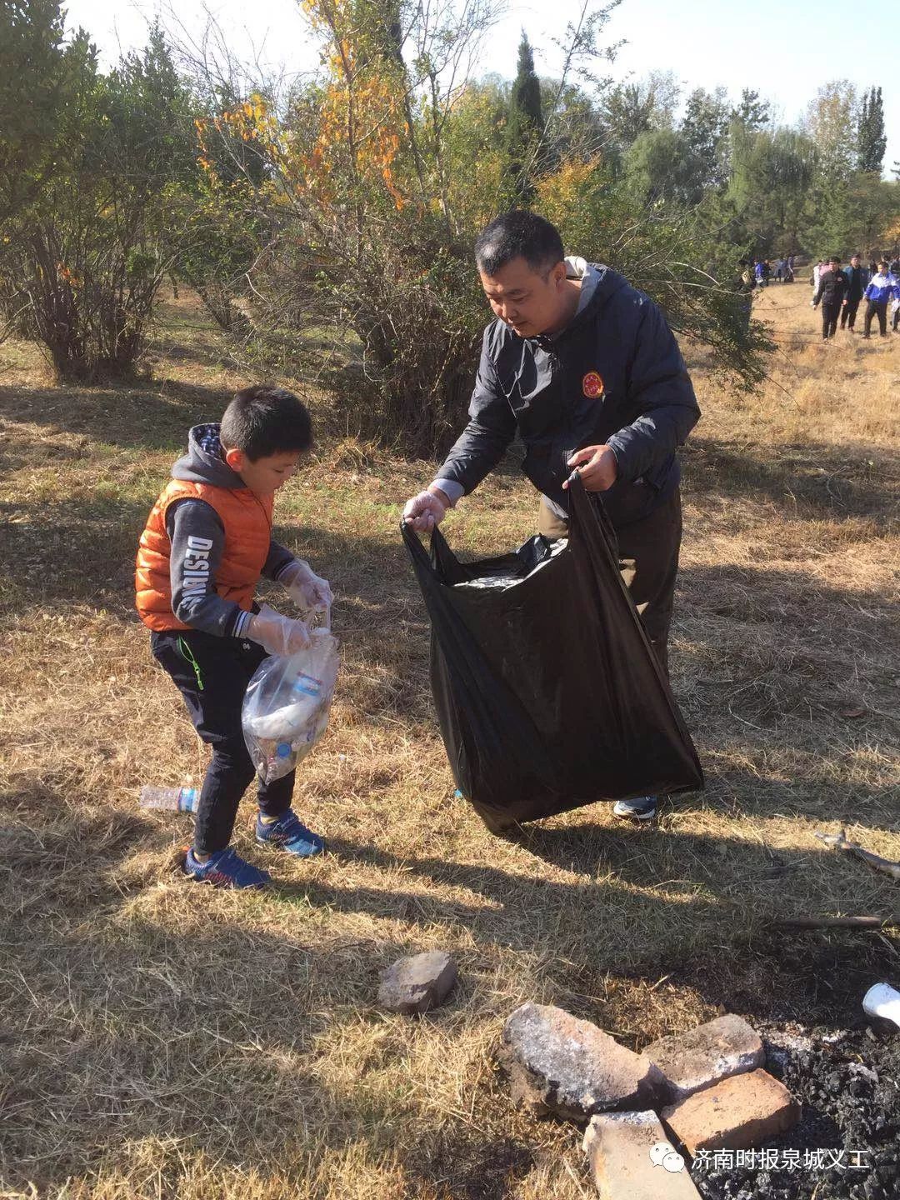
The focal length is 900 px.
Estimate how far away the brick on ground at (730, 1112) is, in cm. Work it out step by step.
Edge pixels: (680, 1142), (789, 1091)
Physical size ≈ 24.2 cm
Apparent size = √((789 - 680)² + (1142 - 1091)²) = 120 px
Distance from the camera = focal length × physical size / apparent size = 900 × 24.2 / 120 = 181.5 cm
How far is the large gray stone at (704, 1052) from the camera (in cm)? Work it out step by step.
Edge pixels: (662, 1073), (758, 1033)
Physical size ≈ 22.7 cm
Apparent size = √((758 - 662)² + (1073 - 1033)²) = 104 px
Distance from the camera = focal length × physical size / apparent size = 900 × 22.7 / 104 = 196.4 cm
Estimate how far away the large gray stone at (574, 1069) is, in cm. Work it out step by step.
Edge pixels: (503, 1026), (667, 1101)
Physical size ≈ 37.7 cm
Apparent size = √((667 - 503)² + (1101 - 1026)²) = 180 px
Distance from the camera = focal length × physical size / apparent size = 900 × 37.7 / 180 = 188.5 cm
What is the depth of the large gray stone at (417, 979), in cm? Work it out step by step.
Edge pixels: (379, 983), (455, 983)
Physical size ≈ 18.3 cm
Apparent size = 455 - 379 = 76 px
Distance from the camera = focal length × physical size / apparent size = 900 × 18.3 / 76 = 216.7 cm
